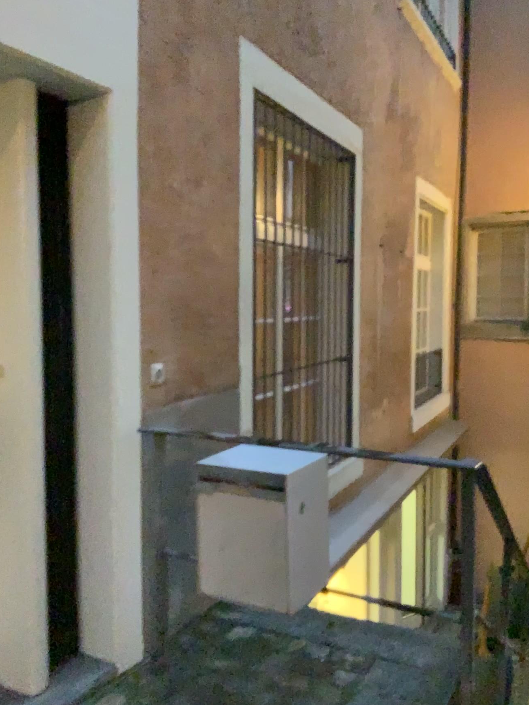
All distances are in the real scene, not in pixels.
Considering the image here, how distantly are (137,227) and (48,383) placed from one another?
2.11 feet

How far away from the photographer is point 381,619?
286cm

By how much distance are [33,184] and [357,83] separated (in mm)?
3082

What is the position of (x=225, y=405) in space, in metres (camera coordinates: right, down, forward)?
(-0.18, 0.24, 3.04)

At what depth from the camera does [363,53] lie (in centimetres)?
461

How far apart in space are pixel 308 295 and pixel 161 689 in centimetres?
226

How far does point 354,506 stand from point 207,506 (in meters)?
2.62

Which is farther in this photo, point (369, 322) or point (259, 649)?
point (369, 322)

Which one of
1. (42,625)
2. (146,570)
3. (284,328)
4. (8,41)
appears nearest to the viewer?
(8,41)

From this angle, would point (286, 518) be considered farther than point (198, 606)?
No

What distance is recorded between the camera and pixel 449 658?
2476 millimetres

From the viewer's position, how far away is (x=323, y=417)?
164 inches

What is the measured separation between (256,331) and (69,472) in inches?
48.6

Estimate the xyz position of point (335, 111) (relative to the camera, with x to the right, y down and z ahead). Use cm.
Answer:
(46, -155, 418)

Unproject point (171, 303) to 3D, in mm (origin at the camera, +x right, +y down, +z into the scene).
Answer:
(-373, -193, 2611)

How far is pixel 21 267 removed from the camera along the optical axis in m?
2.10

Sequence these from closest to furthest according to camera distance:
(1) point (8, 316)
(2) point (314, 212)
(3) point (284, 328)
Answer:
(1) point (8, 316) < (3) point (284, 328) < (2) point (314, 212)

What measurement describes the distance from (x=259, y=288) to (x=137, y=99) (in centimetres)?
119

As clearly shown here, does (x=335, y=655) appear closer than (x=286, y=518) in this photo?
No

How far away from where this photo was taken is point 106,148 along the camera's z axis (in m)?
2.27

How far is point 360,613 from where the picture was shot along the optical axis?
2922 millimetres

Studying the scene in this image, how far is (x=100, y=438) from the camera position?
2.37 m

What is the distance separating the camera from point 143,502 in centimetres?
248
